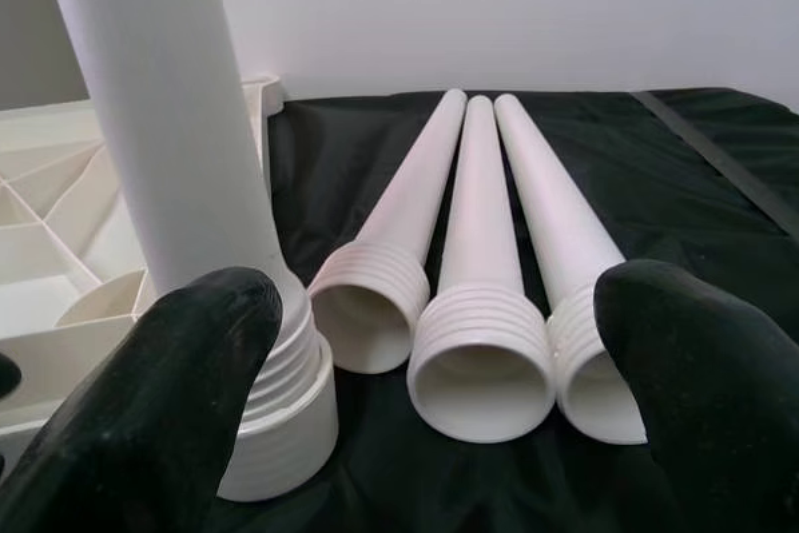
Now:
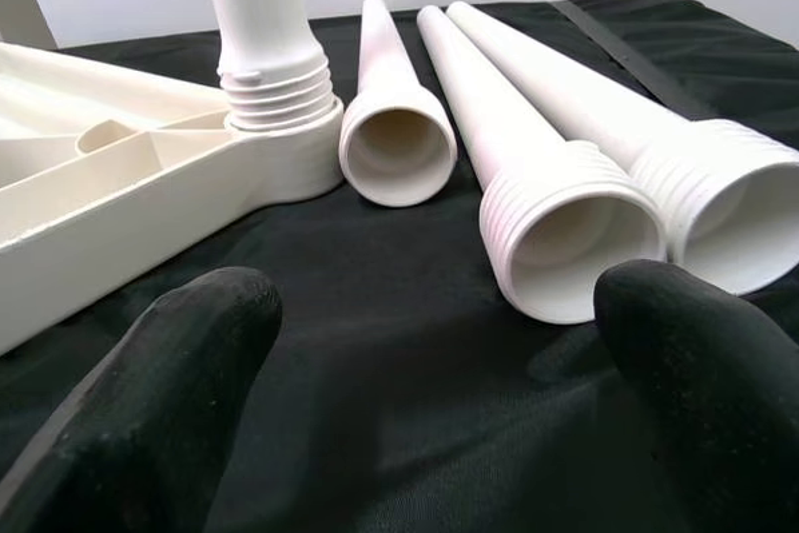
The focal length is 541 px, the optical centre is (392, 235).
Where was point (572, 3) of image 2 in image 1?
[653, 95]
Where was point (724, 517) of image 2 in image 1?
on the gripper
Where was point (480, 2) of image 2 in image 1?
[561, 88]
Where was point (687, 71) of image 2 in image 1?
[787, 183]
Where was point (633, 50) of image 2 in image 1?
[727, 155]
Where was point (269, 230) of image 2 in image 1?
hidden
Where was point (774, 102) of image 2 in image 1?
out of view
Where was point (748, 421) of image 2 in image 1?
on the gripper
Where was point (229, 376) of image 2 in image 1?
on the gripper
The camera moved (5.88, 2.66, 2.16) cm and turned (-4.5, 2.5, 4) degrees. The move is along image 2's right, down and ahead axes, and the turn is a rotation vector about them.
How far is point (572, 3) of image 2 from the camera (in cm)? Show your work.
Match in image 1: (653, 95)
Lens distortion: small
Without the rotation = (653, 95) rotated by (4.5, -2.5, -4) degrees = (619, 35)
Shift in x = 619 − 572 = 47 px
Pixels from centre = 619 − 392 = 227 px
Depth = (focal length × move right − pixels from centre × move ahead) ÷ shift = (541 × 5.88 − 227 × 2.16) ÷ 47 = (3181.08 − 490.32) ÷ 47 = 2690.76 ÷ 47 = 57.3 cm
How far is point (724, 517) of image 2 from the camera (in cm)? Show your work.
Match in image 1: it moves with the camera, so can't triangulate
Estimated depth ≈ 6.6 cm
